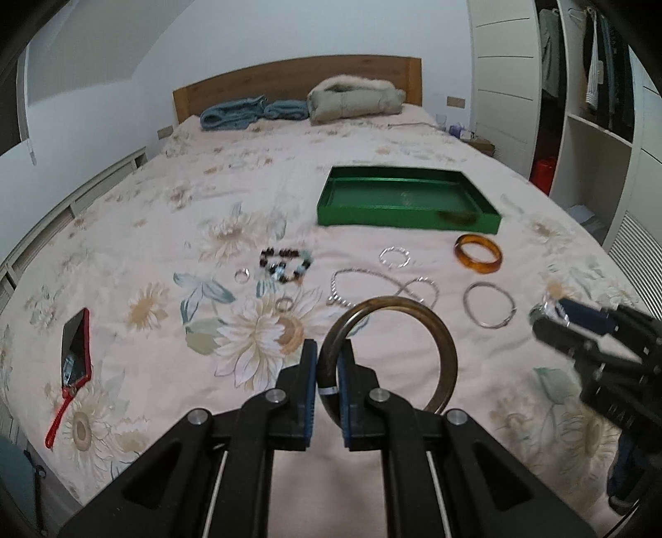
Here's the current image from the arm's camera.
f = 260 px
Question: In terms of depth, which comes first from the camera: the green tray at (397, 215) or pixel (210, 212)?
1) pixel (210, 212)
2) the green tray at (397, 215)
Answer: 2)

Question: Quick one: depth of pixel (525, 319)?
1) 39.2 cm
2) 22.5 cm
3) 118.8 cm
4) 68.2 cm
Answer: 2)

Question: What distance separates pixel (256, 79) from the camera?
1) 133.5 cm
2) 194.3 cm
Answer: 1)

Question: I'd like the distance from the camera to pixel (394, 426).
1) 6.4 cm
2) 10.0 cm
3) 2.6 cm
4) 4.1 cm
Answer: 1)

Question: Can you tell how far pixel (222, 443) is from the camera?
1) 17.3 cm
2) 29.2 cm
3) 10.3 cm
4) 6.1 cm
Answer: 4)

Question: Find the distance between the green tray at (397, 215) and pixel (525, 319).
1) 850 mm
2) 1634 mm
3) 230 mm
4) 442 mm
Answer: 3)

